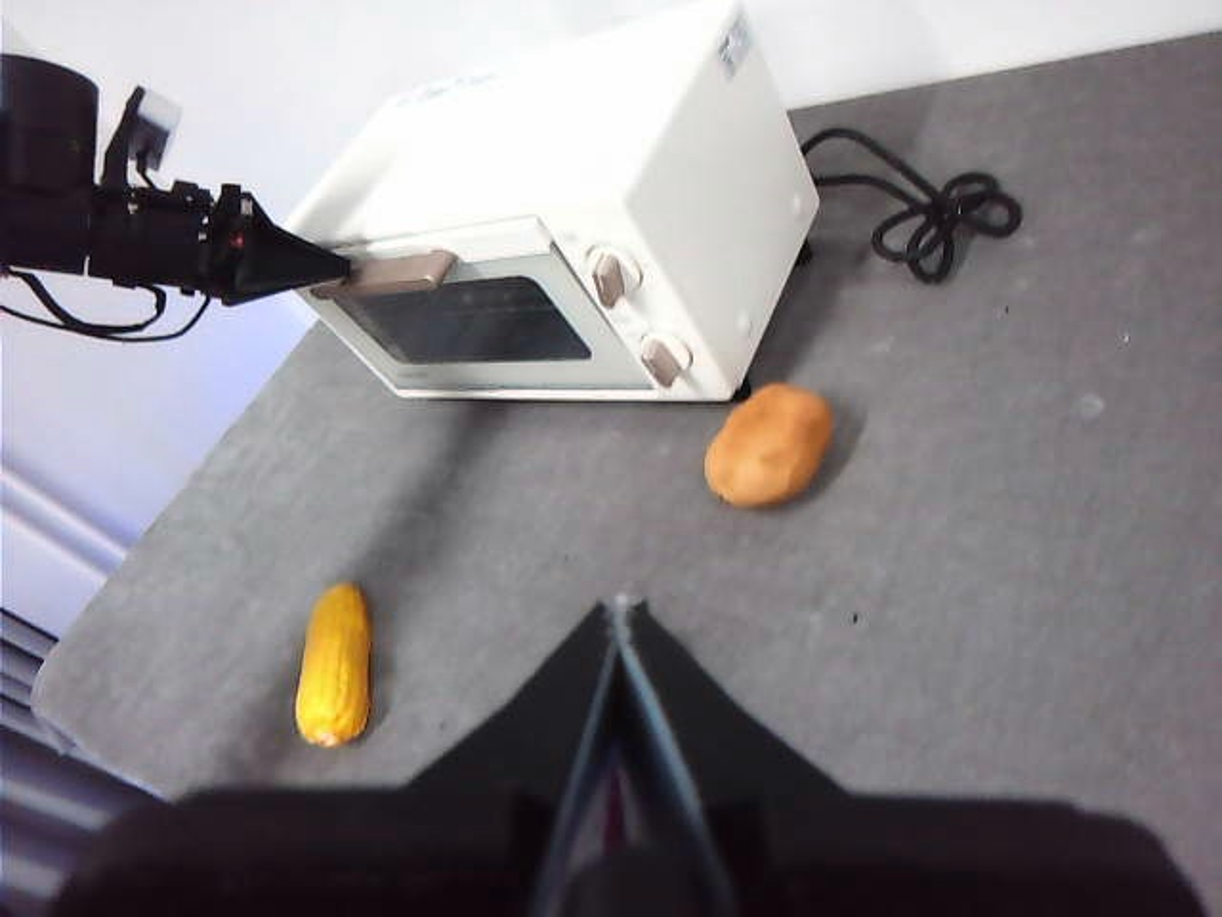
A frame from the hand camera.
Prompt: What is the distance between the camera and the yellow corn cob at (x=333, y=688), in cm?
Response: Depth: 58.5 cm.

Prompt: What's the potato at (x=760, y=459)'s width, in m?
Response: Probably around 0.063 m.

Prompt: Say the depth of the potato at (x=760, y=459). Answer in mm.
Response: 513 mm from the camera.

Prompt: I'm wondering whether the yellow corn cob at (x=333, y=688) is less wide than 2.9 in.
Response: Yes

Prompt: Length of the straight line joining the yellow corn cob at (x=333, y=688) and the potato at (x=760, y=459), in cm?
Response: It comes to 32.7 cm.

